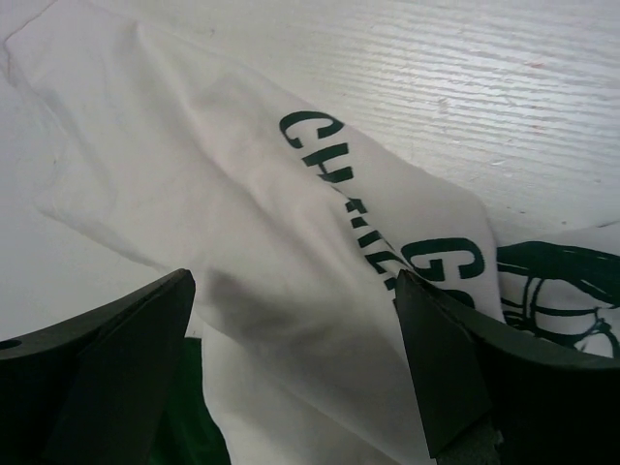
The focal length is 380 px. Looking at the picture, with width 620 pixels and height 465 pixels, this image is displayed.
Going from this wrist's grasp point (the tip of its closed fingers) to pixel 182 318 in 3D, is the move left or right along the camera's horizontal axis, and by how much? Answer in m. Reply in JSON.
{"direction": "left", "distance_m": 0.040}

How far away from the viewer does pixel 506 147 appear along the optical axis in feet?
0.46

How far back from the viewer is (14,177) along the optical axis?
254mm

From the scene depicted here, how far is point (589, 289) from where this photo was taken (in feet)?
0.42

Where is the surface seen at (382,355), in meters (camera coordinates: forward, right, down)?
(0.151, 0.029, 0.046)

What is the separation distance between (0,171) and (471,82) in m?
0.30

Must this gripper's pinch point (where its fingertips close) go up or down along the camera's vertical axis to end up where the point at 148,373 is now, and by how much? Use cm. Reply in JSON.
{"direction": "down", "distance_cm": 2.3}

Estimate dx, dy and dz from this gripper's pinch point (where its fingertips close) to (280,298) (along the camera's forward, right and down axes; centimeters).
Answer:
(1.3, -0.6, 0.9)

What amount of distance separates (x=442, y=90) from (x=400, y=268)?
7.1cm

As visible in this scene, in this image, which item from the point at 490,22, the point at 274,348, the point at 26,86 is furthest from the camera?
the point at 26,86

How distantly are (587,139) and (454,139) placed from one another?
4.3cm

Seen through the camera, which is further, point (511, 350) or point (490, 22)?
point (490, 22)

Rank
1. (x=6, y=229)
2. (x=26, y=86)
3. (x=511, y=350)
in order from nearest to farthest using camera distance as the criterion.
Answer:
1. (x=511, y=350)
2. (x=26, y=86)
3. (x=6, y=229)

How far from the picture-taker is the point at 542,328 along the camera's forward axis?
0.13 m

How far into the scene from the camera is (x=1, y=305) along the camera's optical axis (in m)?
0.28

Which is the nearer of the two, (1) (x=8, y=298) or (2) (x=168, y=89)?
(2) (x=168, y=89)

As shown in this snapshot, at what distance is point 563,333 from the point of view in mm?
131

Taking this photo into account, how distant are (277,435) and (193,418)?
56mm

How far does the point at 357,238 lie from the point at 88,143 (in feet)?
0.55

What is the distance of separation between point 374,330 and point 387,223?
43mm

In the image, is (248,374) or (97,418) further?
(248,374)

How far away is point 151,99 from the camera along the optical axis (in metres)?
0.20

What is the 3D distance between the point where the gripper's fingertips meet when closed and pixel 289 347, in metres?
0.03

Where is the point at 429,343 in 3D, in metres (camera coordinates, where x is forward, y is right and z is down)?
(0.111, 0.035, 0.031)

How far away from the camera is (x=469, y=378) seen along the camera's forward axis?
8.4 centimetres

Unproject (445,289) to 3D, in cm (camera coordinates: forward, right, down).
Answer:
(13.8, 4.9, 1.8)

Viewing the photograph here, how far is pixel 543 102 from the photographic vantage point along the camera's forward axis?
133 millimetres
